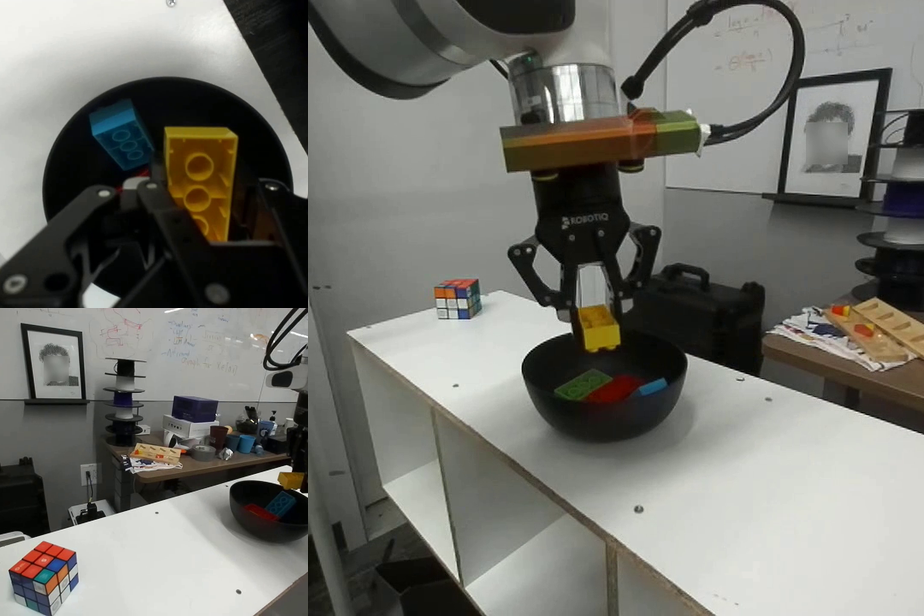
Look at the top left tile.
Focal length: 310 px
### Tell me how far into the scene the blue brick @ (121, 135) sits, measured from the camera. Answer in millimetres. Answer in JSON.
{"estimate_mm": 224}

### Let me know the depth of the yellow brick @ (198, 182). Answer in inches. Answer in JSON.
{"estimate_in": 6.2}

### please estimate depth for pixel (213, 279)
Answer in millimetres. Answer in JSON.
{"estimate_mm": 72}

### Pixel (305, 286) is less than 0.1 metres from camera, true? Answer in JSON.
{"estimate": true}

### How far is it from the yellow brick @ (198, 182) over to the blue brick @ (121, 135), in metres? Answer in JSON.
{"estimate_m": 0.084}

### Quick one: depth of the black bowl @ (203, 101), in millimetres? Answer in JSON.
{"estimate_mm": 216}

